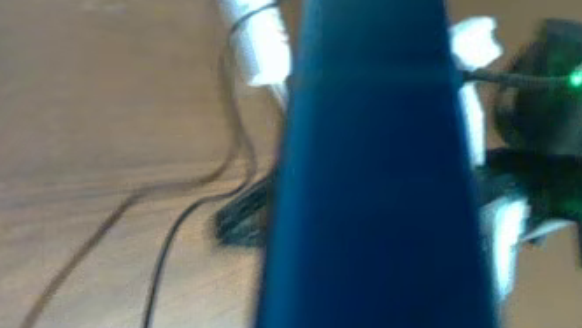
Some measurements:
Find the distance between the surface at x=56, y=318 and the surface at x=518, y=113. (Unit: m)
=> 0.300
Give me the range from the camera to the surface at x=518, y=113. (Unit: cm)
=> 29.6
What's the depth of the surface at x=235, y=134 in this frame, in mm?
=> 575
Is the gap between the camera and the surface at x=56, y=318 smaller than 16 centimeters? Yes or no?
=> No
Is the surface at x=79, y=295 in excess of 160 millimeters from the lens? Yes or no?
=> Yes
